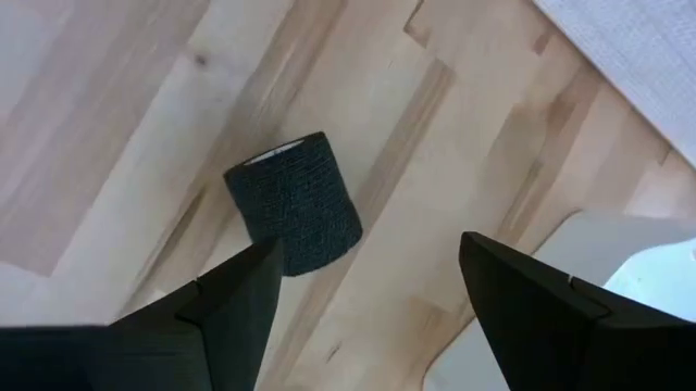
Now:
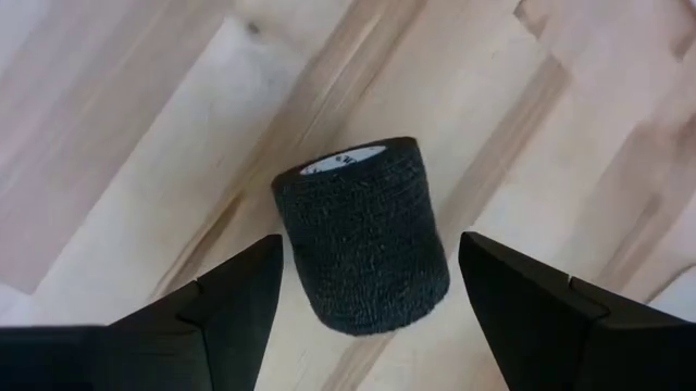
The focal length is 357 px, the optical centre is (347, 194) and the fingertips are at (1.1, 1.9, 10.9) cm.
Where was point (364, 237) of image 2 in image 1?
[288, 203]
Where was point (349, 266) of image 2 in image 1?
[281, 225]
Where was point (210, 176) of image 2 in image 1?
[178, 176]
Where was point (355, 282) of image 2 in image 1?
[286, 237]
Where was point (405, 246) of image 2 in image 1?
[318, 207]
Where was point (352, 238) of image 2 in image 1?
[279, 205]
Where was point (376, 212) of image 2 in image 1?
[294, 185]
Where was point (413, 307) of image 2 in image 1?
[330, 251]
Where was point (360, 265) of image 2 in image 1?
[288, 224]
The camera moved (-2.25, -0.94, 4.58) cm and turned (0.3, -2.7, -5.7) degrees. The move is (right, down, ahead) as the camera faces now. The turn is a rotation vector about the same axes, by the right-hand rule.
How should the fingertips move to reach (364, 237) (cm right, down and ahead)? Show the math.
Same point in image 1: (288, 203)
Lens distortion: small
Corrected for the turn = (288, 203) rotated by (-0.3, 2.7, 5.7) degrees = (304, 200)
Parallax in x = 304 - 364 = -60 px
Pixels from centre = 304 - 347 = -43 px
Depth = (focal length · move right - pixels from centre · move ahead) / parallax = (357 · (-2.25) - (-43) · 4.58) / (-60) = (-803.25 - (-196.94)) / (-60) = -606.31 / (-60) = 10.1 cm
Right of the camera = (x - centre x) · depth / focal length = (364 - 347) · 10.1 / 357 = 0.5 cm
Down from the camera = (y - centre y) · depth / focal length = (237 - 194) · 10.1 / 357 = 1.2 cm
From the fingertips = (right, down, depth) - fingertips = (0.5, 1.2, 10.1) - (1.1, 1.9, 10.9) = (-0.6, -0.7, -0.8) cm
If I closed now, would that point be between the fingertips? yes
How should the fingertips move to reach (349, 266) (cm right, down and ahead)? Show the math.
Same point in image 1: (281, 225)
Lens distortion: small
Corrected for the turn = (281, 225) rotated by (-0.3, 2.7, 5.7) degrees = (295, 221)
Parallax in x = 295 - 349 = -54 px
Pixels from centre = 295 - 347 = -52 px
Depth = (focal length · move right - pixels from centre · move ahead) / parallax = (357 · (-2.25) - (-52) · 4.58) / (-54) = (-803.25 - (-238.16)) / (-54) = -565.09 / (-54) = 10.5 cm
Right of the camera = (x - centre x) · depth / focal length = (349 - 347) · 10.5 / 357 = 0.1 cm
Down from the camera = (y - centre y) · depth / focal length = (266 - 194) · 10.5 / 357 = 2.1 cm
From the fingertips = (right, down, depth) - fingertips = (0.1, 2.1, 10.5) - (1.1, 1.9, 10.9) = (-1.0, 0.2, -0.4) cm
If I closed now, would that point be between the fingertips? yes
